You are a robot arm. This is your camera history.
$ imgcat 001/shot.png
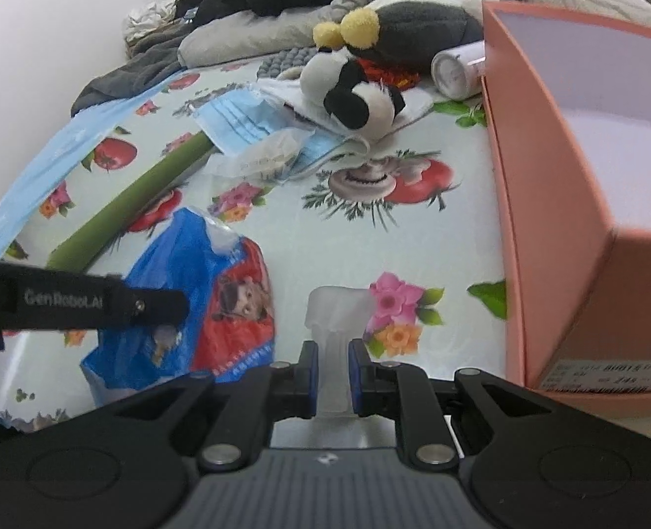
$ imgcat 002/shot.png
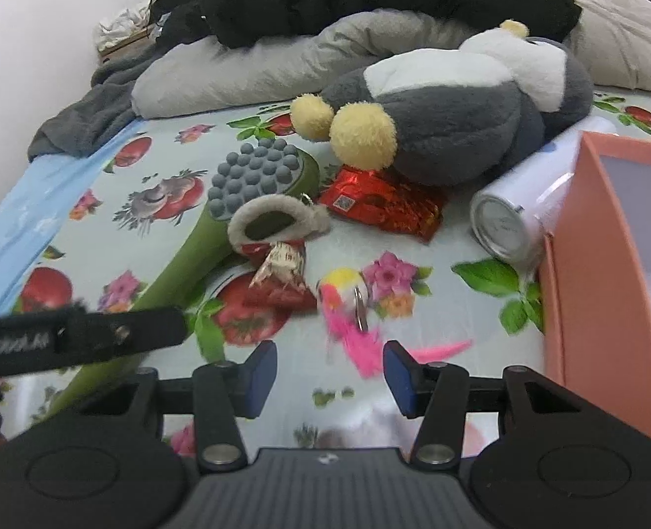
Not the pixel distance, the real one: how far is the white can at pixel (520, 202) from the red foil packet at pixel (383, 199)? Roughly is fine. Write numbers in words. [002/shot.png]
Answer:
twelve centimetres
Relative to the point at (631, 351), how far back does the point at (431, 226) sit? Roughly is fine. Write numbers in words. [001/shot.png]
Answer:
fifteen centimetres
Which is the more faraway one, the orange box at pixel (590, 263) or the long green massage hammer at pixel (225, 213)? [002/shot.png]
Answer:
the long green massage hammer
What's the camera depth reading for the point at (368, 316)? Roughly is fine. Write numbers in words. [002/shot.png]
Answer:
twenty-five centimetres
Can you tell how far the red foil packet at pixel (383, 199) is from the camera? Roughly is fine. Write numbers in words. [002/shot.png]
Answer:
thirty-one centimetres
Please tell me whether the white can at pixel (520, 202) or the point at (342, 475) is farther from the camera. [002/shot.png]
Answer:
the white can at pixel (520, 202)
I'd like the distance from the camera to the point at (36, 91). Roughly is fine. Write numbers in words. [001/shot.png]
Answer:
one hundred two centimetres
